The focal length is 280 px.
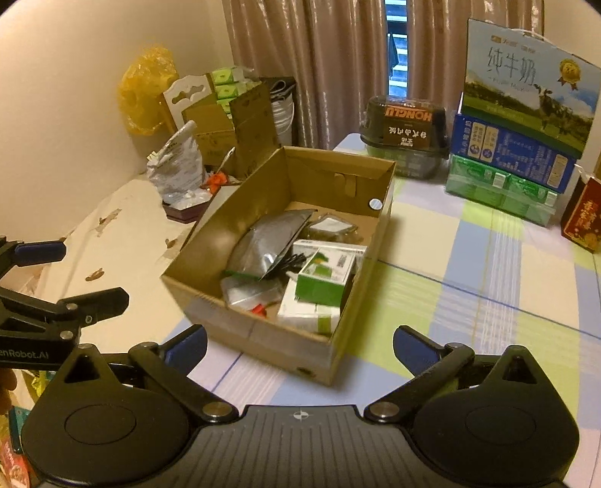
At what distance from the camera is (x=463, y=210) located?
527mm

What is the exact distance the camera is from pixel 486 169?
1.575ft

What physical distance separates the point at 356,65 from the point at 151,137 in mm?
1251

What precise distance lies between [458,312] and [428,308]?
0.160ft

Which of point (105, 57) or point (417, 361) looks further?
point (105, 57)

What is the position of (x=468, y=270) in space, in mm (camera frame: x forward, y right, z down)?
(422, 285, 41)

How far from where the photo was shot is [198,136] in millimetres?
1157

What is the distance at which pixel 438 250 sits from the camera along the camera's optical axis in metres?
0.461

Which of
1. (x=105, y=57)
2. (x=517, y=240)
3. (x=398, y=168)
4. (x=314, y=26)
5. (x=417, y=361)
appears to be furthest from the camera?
(x=314, y=26)

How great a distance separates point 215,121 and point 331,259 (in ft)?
3.226

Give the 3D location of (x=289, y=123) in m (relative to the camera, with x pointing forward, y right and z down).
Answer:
(1.529, -0.063, -0.689)

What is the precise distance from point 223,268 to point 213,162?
3.102 ft

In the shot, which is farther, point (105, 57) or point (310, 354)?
point (105, 57)

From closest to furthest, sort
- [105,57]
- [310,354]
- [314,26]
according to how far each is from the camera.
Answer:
[310,354] < [105,57] < [314,26]

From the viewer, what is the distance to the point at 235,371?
344 millimetres

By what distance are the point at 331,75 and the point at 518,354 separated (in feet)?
5.596

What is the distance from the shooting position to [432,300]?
395mm

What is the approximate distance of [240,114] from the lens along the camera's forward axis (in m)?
1.119

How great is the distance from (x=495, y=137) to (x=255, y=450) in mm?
604

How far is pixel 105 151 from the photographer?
1.230 meters

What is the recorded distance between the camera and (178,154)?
105.0cm

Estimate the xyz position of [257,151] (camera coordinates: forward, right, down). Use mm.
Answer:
(1324, -208, -450)

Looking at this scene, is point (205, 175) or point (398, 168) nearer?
point (398, 168)
